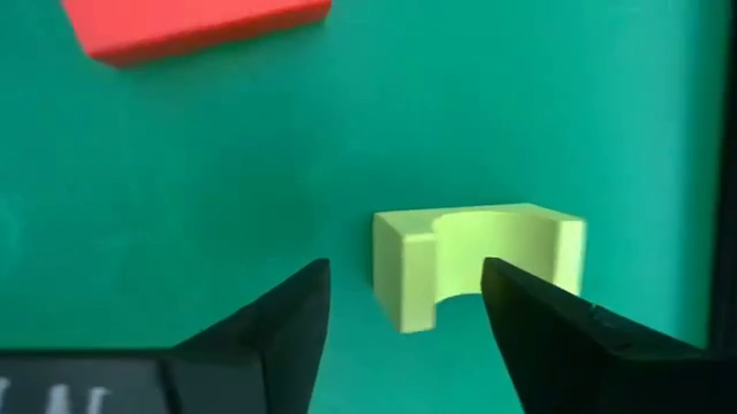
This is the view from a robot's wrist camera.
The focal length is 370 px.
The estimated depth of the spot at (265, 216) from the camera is 112 millimeters.
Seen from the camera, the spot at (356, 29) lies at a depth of 108 millimeters.
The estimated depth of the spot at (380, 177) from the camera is 120 millimeters.
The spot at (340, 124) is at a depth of 113 millimeters.
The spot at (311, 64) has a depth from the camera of 107 millimeters.
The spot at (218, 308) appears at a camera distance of 114 millimeters.
